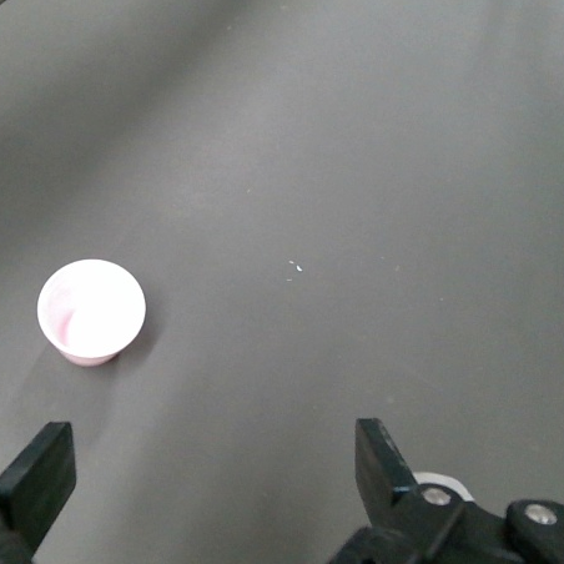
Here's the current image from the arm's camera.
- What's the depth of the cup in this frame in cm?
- 39.5 cm
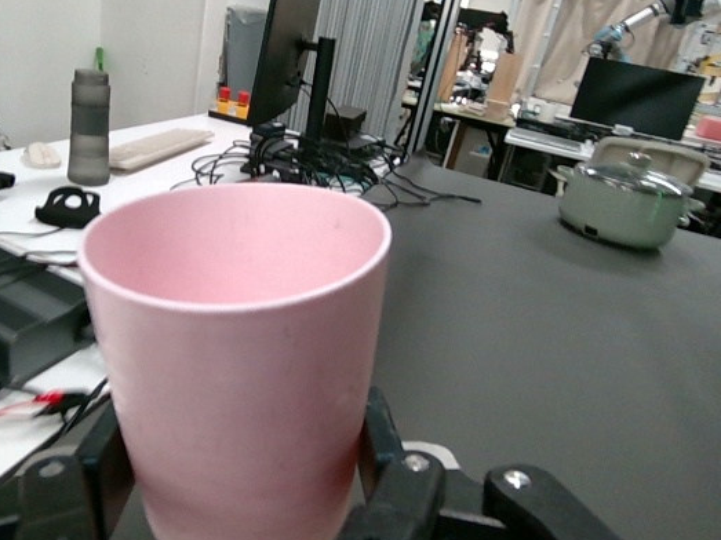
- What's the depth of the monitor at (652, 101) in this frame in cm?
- 258.8 cm
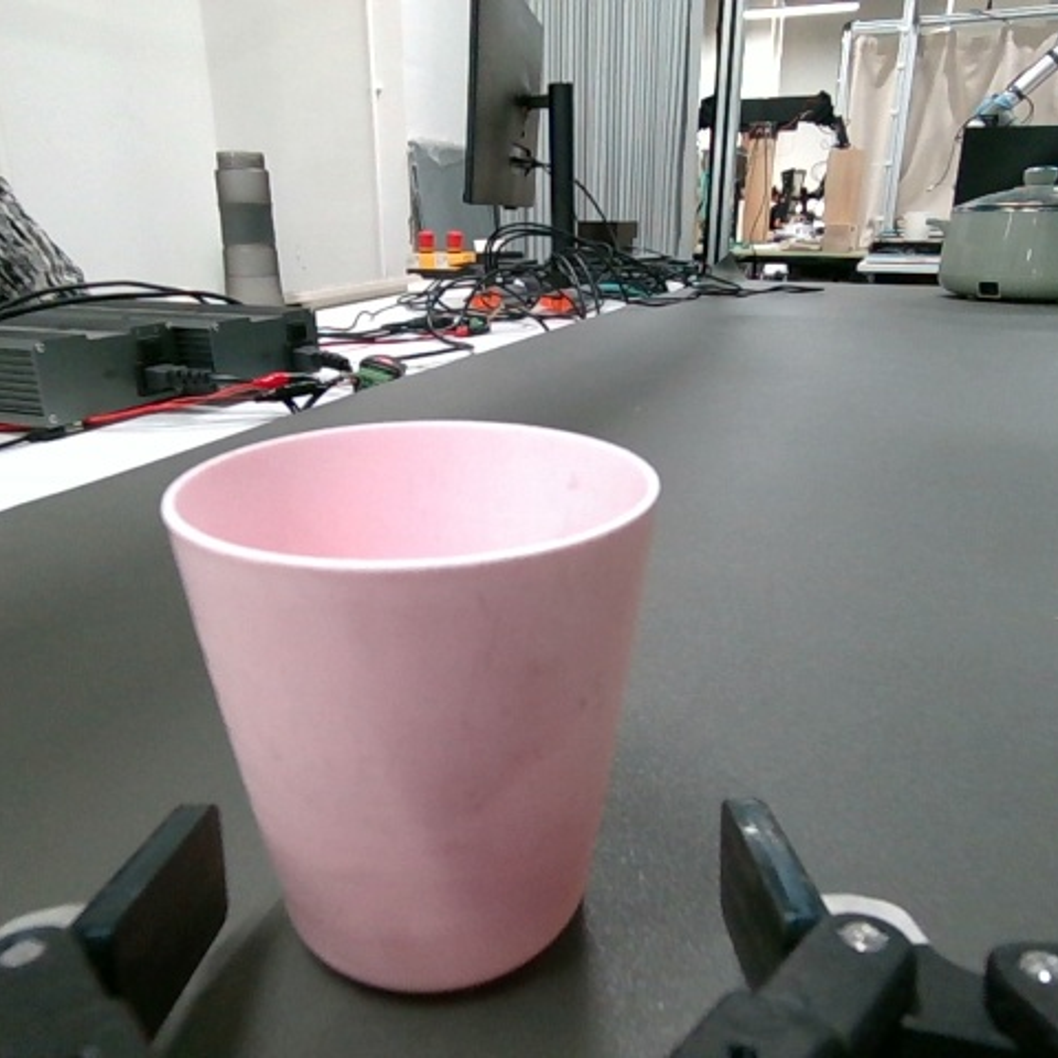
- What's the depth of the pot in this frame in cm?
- 124.8 cm
